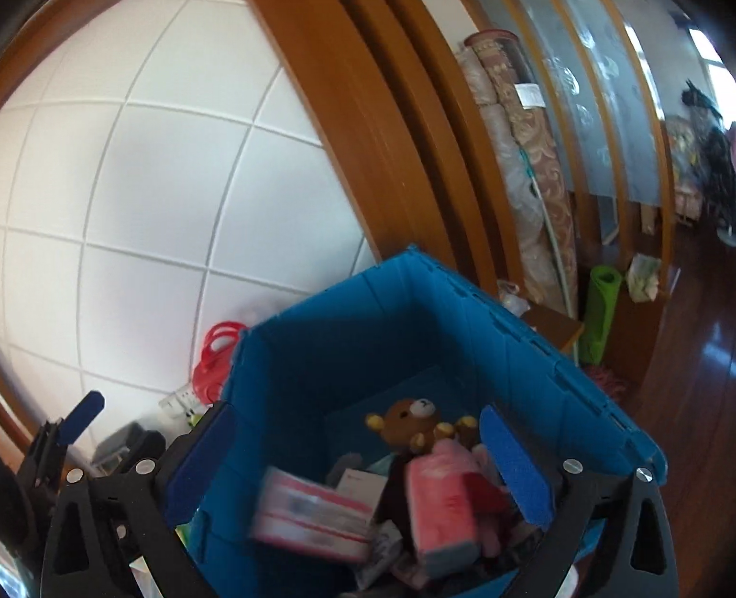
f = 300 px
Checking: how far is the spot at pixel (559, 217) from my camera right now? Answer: 94.6 cm
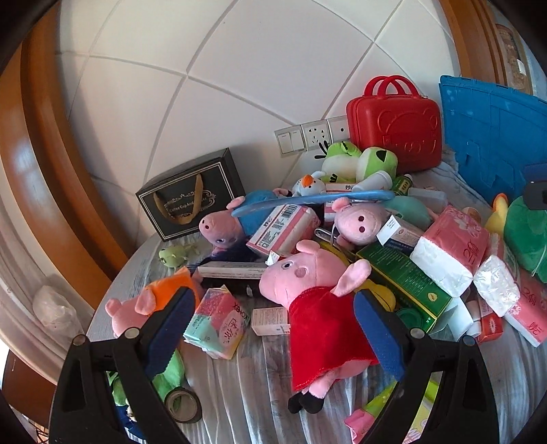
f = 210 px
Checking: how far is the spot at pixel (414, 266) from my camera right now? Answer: 23.5 cm
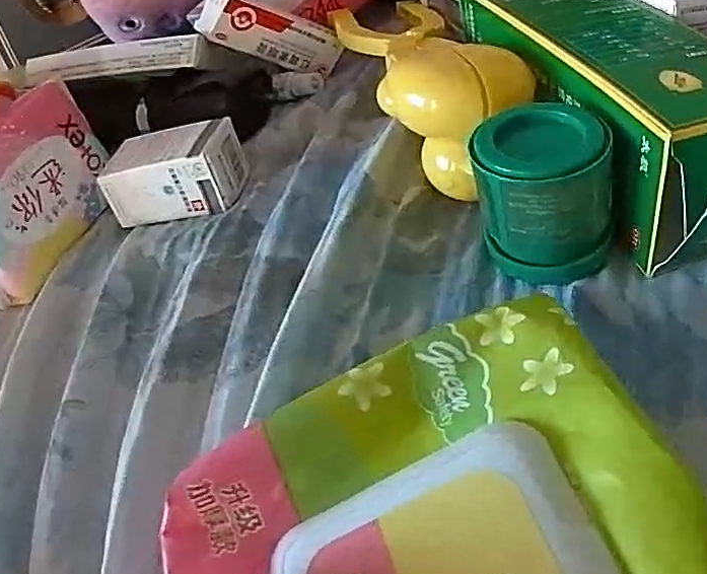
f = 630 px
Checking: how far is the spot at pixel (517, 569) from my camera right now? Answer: 8.8 cm
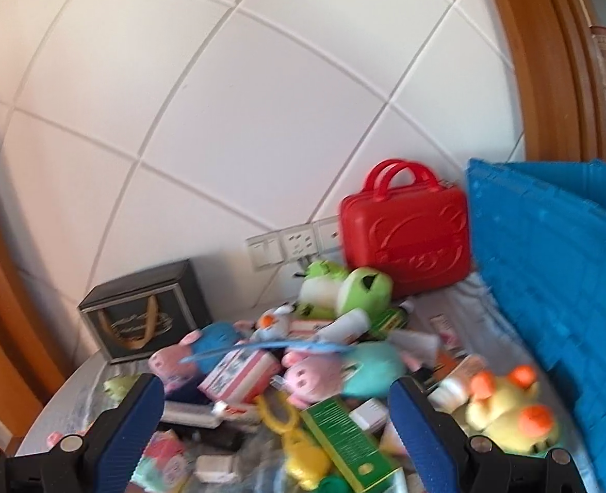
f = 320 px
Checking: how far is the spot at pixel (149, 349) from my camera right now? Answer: 63.6 cm
